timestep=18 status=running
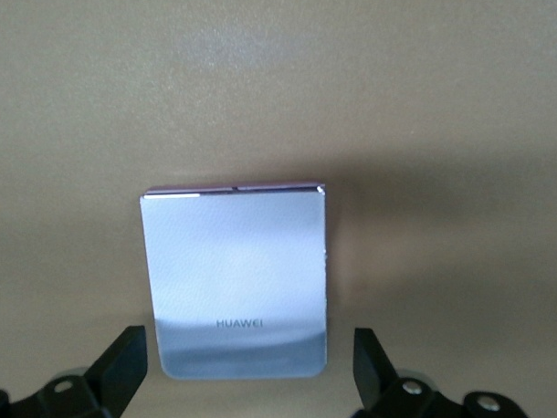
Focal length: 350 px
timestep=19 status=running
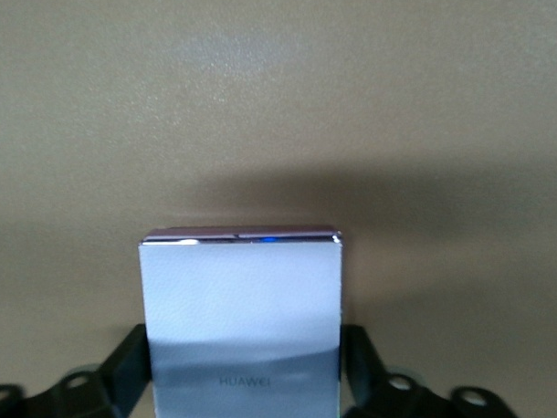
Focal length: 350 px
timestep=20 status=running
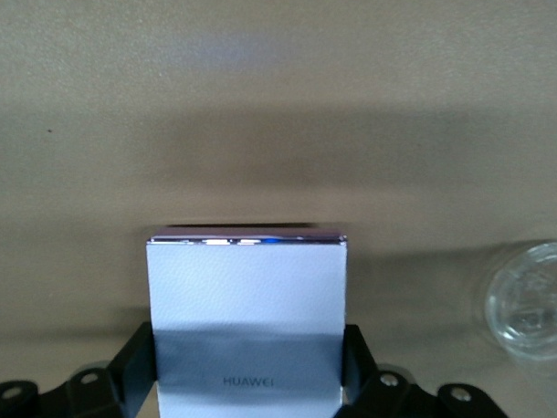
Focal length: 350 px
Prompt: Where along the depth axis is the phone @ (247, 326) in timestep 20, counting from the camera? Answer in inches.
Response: 5.2 in

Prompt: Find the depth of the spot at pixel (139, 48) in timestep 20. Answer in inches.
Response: 5.0 in

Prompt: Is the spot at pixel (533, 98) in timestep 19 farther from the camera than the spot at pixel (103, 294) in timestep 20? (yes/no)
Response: no

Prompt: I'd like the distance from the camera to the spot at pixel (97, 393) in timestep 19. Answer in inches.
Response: 4.0 in

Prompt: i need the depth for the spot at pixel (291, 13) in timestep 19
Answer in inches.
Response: 5.1 in

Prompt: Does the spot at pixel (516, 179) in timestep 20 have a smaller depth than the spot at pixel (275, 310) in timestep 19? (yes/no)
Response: no

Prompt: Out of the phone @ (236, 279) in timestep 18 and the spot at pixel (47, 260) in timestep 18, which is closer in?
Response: the phone @ (236, 279) in timestep 18

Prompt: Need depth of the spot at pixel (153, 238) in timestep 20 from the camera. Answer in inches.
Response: 5.0 in

